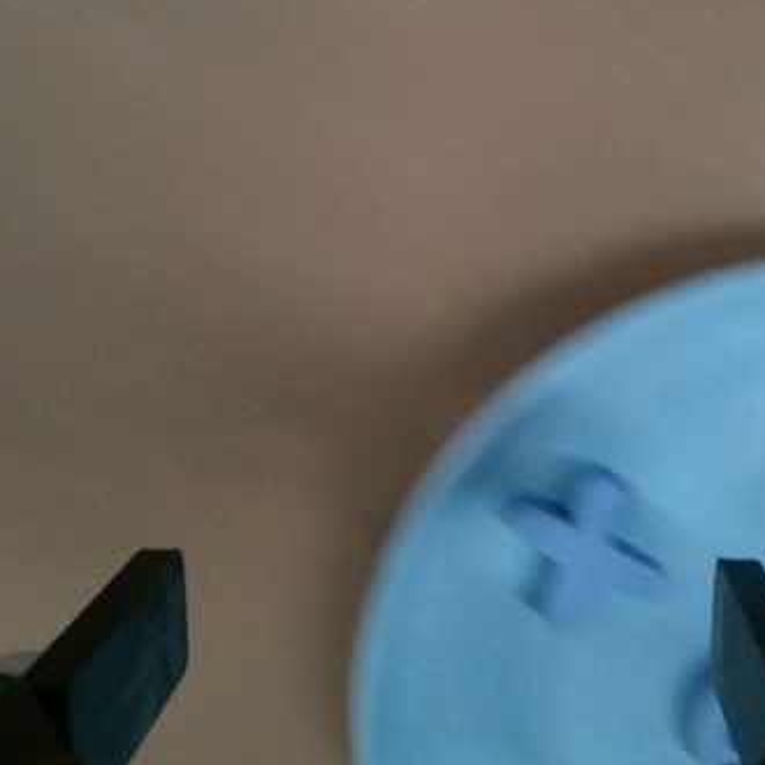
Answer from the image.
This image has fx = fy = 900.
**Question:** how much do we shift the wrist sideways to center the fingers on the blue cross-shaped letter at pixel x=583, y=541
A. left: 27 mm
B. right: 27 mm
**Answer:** B.

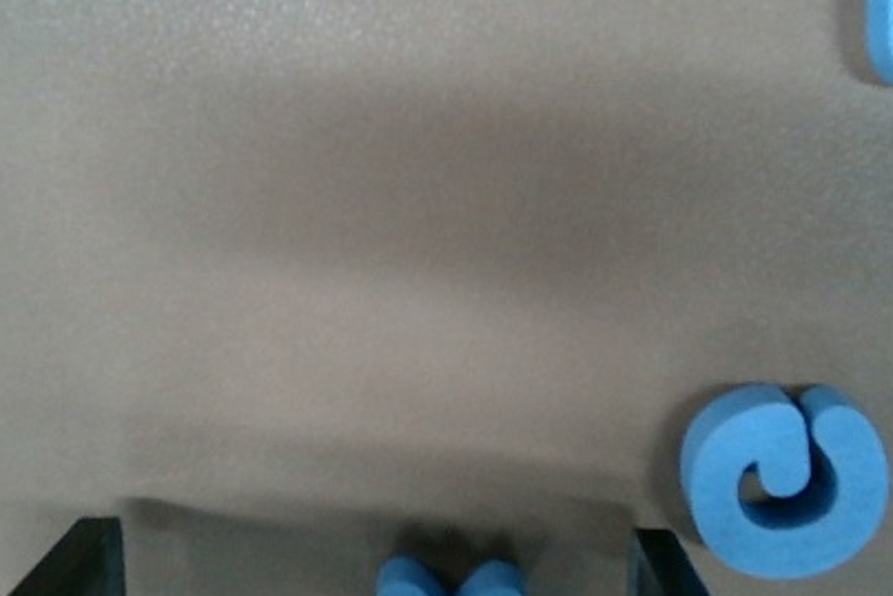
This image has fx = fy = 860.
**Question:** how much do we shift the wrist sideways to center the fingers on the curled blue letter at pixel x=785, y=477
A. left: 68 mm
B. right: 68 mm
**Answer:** B.

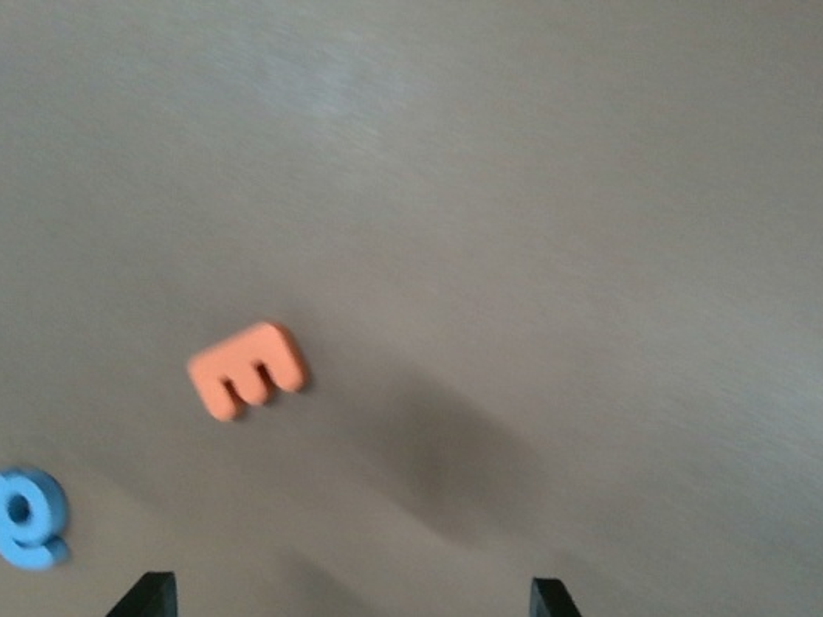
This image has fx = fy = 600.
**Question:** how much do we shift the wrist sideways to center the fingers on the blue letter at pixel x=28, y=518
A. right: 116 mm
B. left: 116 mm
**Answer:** B.

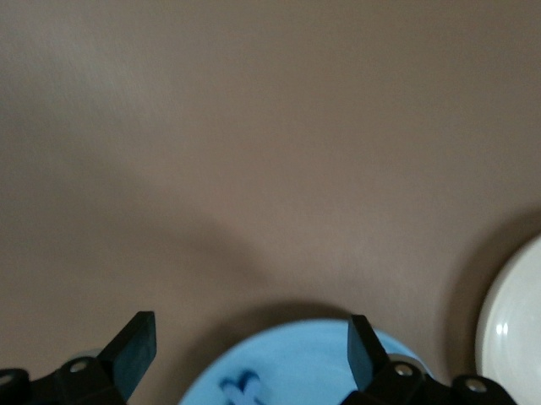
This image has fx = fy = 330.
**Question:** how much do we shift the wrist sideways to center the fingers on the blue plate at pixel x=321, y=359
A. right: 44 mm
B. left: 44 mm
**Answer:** A.

